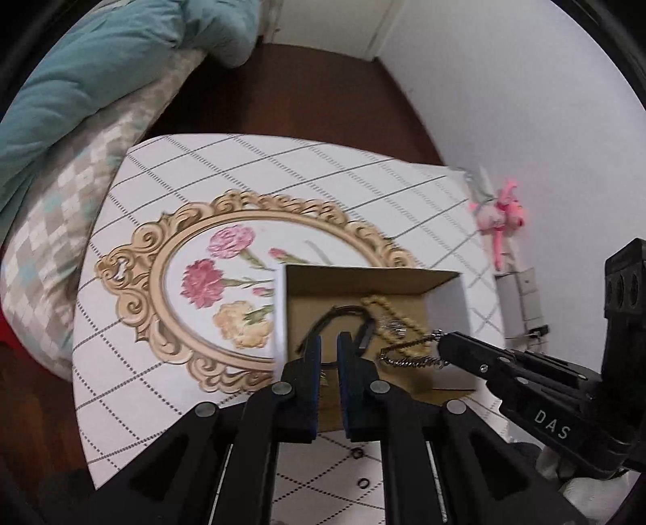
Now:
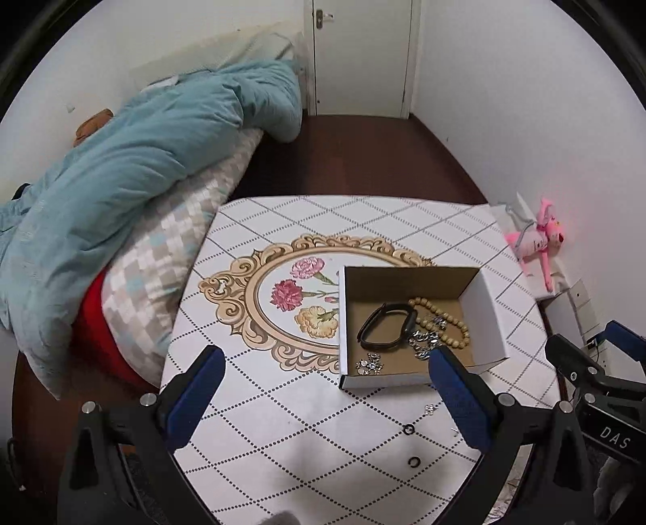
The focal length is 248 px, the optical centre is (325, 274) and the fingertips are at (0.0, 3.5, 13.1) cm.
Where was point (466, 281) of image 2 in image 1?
[438, 282]
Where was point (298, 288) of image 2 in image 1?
[217, 272]
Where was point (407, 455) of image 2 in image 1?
[357, 478]
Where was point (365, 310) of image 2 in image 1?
[307, 312]
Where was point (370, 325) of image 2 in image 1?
[312, 333]
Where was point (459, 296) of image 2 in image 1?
[424, 293]
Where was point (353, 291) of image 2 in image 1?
[291, 286]
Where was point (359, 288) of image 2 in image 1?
[301, 284]
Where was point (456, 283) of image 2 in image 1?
[425, 282]
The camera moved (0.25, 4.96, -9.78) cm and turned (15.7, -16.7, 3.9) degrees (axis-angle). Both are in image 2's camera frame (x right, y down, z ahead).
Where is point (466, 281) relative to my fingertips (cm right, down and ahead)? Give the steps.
Match in image 1: (438, 282)
Lens distortion: too large to triangulate
Depth by eye ≈ 28.7 cm
Right of the camera ≈ 18.5 cm
Down from the camera ≈ 0.9 cm
From the fingertips = (right, down, depth) − fingertips = (18.5, 0.9, 28.7) − (0.0, 3.5, 13.1) = (18.5, -2.6, 15.6) cm
Between the fingers? no
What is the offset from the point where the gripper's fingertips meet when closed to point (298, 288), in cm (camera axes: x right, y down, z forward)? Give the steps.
Match in image 1: (217, 272)
Lens distortion: small
Without the rotation = (217, 272) rotated by (-15.7, 16.7, -3.9) degrees = (296, 344)
Disparity in y = 344 − 288 = 56 px
Pixels from centre = 344 − 274 = 70 px
Depth = (focal length × move down − pixels from centre × move ahead) ÷ disparity = (248 × 4.96 − 70 × (-9.78)) ÷ 56 = (1230.08 − (-684.6)) ÷ 56 = 1914.68 ÷ 56 = 34.2 cm
Right of the camera = (x − centre x) × depth ÷ focal length = (298 − 325) × 34.2 ÷ 248 = -3.7 cm
Down from the camera = (y − centre y) × depth ÷ focal length = (288 − 274) × 34.2 ÷ 248 = 1.9 cm
From the fingertips = (right, down, depth) − fingertips = (-3.7, 1.9, 34.2) − (0.0, 3.5, 13.1) = (-3.7, -1.6, 21.1) cm
Between the fingers? no
